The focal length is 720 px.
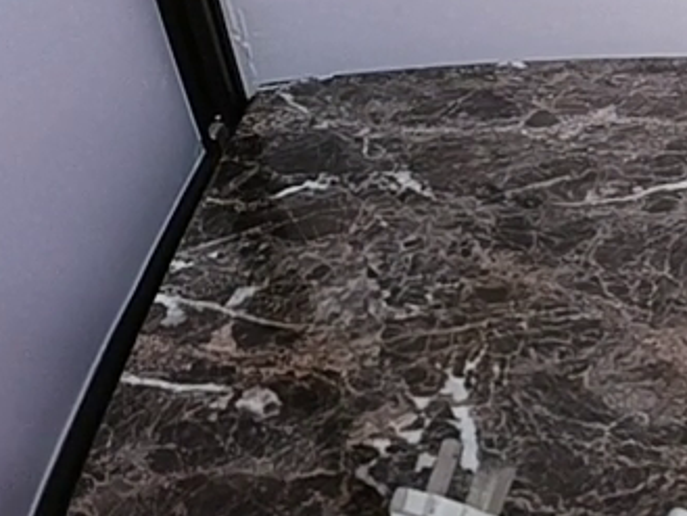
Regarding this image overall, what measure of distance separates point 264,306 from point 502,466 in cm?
13.0

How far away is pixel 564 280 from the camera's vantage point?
0.846 feet

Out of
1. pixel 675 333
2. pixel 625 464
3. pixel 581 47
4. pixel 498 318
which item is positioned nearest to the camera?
pixel 625 464

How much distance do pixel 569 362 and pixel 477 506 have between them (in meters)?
0.078

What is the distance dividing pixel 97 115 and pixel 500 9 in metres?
0.243

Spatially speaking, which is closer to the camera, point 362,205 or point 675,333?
point 675,333

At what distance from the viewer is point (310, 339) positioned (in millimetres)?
263

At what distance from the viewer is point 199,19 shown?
426 mm

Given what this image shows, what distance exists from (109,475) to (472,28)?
0.330 m

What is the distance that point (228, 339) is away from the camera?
27.2cm

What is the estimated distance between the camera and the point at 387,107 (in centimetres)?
38.3

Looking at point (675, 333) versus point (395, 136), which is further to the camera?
point (395, 136)

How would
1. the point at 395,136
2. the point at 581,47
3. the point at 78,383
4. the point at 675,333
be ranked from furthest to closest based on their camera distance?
the point at 581,47, the point at 395,136, the point at 78,383, the point at 675,333

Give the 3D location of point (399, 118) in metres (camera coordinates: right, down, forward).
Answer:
(0.029, -0.073, 0.371)

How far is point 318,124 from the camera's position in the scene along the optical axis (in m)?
0.385

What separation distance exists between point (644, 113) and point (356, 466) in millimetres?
234

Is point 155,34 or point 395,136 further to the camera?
point 155,34

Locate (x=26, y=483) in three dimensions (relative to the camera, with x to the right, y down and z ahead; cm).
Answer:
(-13.4, 9.2, 27.1)

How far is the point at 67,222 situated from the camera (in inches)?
12.79

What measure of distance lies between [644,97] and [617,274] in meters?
0.141

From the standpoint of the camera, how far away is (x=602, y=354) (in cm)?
22.9

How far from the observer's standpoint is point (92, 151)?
35.1cm

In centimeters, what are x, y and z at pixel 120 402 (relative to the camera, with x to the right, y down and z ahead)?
(-8.5, 5.4, 25.9)
